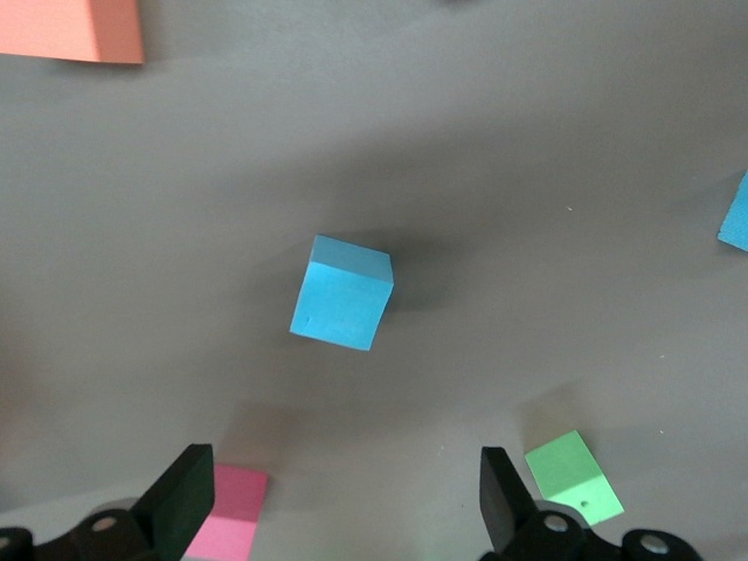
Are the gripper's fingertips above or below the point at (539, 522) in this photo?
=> Above
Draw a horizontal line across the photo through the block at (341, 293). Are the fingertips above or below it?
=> Below
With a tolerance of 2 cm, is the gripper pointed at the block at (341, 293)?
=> No
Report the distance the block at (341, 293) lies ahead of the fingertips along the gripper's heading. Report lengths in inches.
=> 6.3
